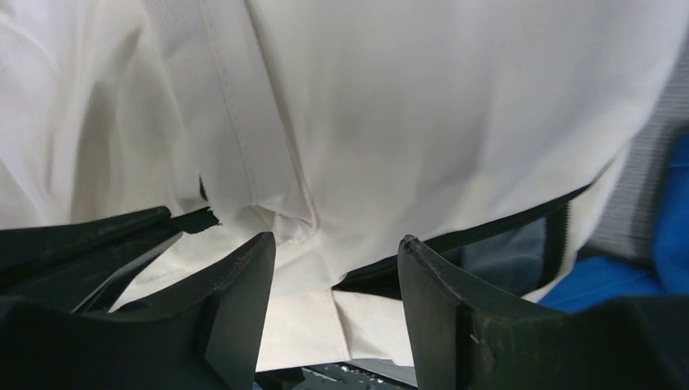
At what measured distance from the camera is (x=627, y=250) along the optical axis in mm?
196

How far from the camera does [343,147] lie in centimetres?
16.6

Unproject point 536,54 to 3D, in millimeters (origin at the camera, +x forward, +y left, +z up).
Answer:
(138, -74, 54)

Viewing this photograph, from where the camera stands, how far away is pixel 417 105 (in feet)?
0.499

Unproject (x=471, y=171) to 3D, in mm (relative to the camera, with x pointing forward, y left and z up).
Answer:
(163, -58, 10)

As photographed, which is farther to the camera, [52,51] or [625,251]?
[625,251]

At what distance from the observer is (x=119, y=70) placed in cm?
15.5

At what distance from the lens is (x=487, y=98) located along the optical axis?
147 mm

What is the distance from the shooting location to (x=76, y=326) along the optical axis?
0.137 ft

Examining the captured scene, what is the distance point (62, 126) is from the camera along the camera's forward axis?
17.0cm

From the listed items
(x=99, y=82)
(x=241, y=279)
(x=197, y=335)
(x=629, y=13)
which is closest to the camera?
(x=197, y=335)

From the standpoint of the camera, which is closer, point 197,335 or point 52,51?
point 197,335

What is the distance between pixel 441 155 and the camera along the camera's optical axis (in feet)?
0.525

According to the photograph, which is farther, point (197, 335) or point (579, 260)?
point (579, 260)

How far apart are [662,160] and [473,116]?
11.1 centimetres

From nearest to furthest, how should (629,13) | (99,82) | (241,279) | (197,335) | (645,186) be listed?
1. (197,335)
2. (241,279)
3. (629,13)
4. (99,82)
5. (645,186)

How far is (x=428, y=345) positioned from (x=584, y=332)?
0.063 metres

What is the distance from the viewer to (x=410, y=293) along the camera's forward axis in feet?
0.404

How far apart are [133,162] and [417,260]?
0.143 metres

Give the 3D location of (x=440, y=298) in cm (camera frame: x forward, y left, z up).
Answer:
(8.7, -2.3, -2.5)

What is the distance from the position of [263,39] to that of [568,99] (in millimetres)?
128

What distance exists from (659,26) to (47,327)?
0.621ft

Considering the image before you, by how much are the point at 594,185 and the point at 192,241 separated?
0.219 meters
